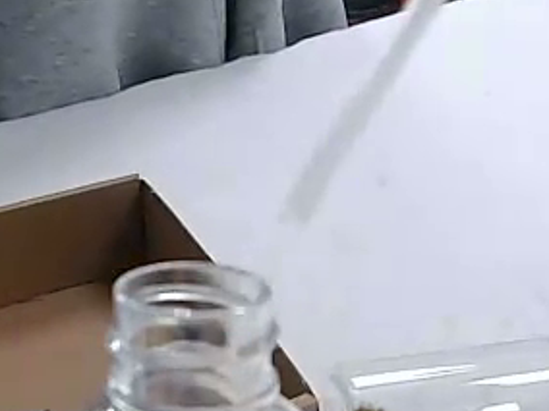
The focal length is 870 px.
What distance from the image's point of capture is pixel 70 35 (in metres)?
0.573

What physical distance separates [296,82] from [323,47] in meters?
0.059

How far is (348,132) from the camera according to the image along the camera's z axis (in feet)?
1.814

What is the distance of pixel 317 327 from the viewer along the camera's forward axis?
411 millimetres

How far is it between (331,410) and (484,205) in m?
0.169

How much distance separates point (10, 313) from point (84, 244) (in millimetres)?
50

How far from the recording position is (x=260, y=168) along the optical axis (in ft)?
1.706

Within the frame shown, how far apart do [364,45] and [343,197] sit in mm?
199

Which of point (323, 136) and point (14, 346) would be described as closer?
point (14, 346)

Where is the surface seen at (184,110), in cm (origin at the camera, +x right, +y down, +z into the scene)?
(-6.0, -6.3, 58.2)

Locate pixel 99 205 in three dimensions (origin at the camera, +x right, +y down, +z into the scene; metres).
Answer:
(-0.083, 0.000, 0.412)

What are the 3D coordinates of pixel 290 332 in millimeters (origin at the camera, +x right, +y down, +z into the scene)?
(8, 60, 410)

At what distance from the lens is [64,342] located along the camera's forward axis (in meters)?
0.397

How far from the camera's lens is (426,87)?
1.967ft

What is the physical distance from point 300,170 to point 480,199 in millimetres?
100

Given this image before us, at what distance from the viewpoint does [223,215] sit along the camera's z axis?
48.3cm

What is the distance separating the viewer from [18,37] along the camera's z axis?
1.847 ft

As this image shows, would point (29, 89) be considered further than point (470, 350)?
Yes

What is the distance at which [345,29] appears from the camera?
0.681 m

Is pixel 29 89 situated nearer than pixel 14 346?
No

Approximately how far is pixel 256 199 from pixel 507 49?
24.9 cm
